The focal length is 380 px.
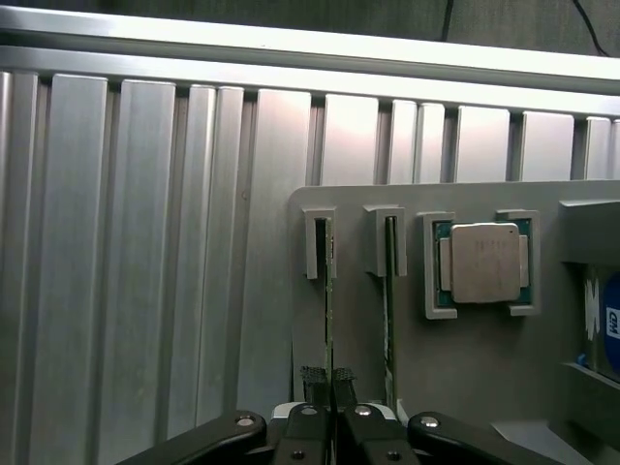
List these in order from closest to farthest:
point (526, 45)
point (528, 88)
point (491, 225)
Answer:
point (491, 225) < point (528, 88) < point (526, 45)

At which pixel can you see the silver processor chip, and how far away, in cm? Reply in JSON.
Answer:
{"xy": [484, 263], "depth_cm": 20.9}

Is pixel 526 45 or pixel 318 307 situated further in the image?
pixel 526 45

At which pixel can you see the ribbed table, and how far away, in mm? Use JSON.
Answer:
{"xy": [146, 290], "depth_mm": 220}

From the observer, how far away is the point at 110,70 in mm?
220

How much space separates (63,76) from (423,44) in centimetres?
21.3

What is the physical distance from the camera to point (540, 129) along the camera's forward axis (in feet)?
0.76

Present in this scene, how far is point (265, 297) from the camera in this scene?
0.22 metres

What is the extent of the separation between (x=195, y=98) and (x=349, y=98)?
0.09 meters

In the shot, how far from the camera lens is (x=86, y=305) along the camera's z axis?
0.716 feet

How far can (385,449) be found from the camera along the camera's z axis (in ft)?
0.26

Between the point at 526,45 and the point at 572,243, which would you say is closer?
the point at 572,243

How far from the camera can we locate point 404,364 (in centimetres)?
22.2

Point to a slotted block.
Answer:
[322, 242]

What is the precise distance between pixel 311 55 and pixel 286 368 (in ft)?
0.61

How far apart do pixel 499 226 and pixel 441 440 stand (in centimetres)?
15.4

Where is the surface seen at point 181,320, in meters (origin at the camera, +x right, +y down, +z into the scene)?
(-0.074, 0.048, 0.221)

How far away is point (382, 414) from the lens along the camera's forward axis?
0.10 meters

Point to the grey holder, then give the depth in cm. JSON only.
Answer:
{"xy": [465, 387], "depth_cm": 22.4}

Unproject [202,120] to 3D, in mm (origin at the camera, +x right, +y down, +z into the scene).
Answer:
(-62, -68, 222)

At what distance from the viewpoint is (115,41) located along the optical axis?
0.22 meters
